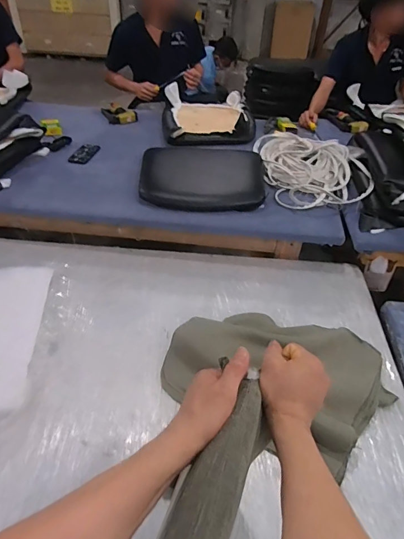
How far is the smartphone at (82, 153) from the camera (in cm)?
160.2
